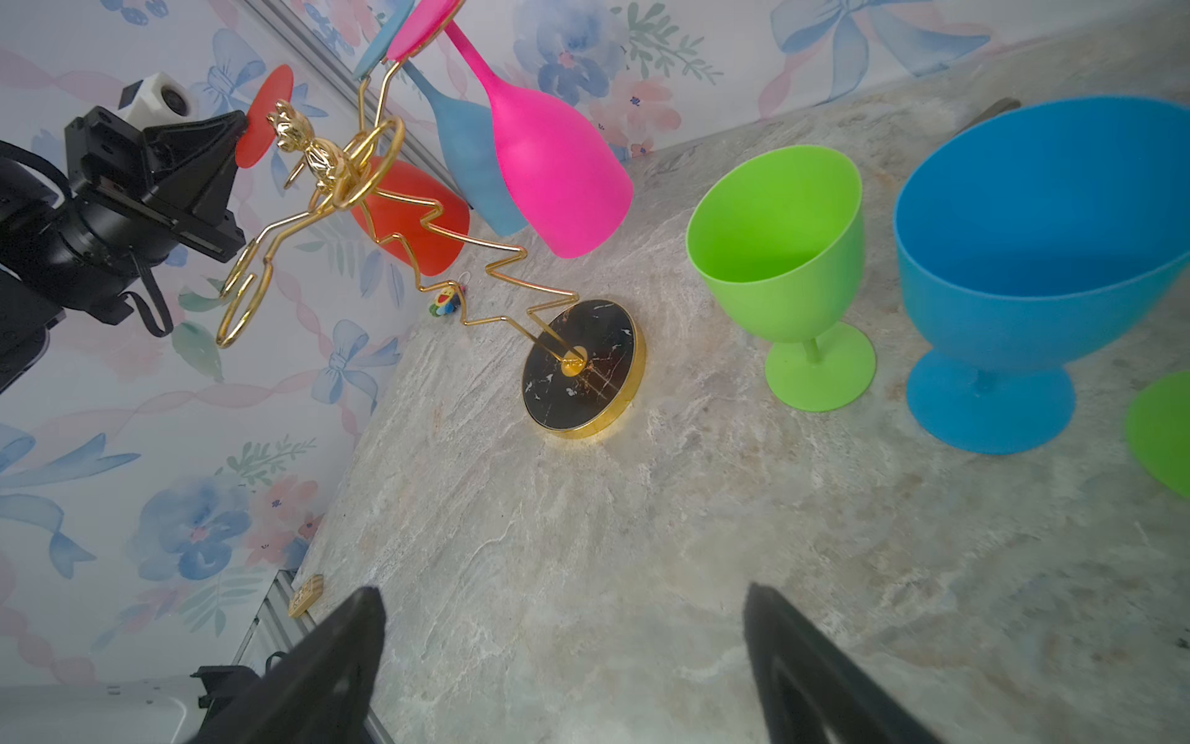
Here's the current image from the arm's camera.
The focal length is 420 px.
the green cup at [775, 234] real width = 7.7 centimeters
